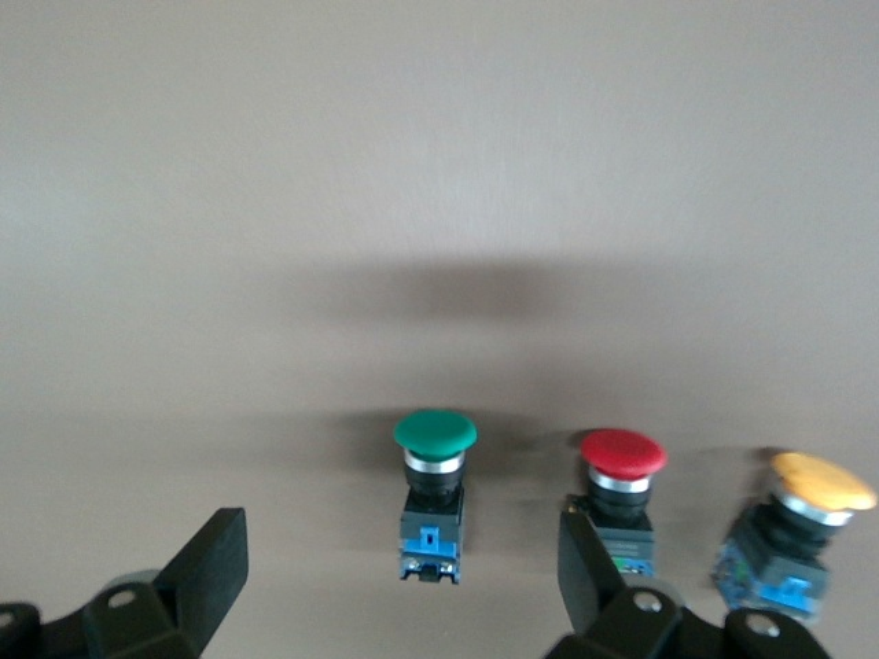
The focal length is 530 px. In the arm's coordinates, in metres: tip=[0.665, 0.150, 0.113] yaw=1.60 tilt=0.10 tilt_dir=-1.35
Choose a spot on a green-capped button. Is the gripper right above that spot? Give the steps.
Green-capped button: pixel (434, 435)
Where the gripper would land: (436, 436)
Error right in the image ≈ -0.001 m
Error up in the image ≈ -0.001 m
Image right, in the arm's axes = (cos(yaw), sin(yaw)) = (cos(1.60), sin(1.60)) = (-0.029, 1.000)
Image up, in the arm's axes = (-sin(yaw), cos(yaw)) = (-1.000, -0.029)
Move = error right * image right + error up * image up = -0.001 * (-0.029, 1.000) + (-0.001) * (-1.000, -0.029) = (0.001, -0.001) m
New position = tip + move = (0.665, 0.150) + (0.001, -0.001) = (0.666, 0.149) m
Length of the move = sqrt(0.001^2 + (-0.001)^2) = 0.001 m
Lined up (within 0.02 m)? 0.001 < 0.02, so yes
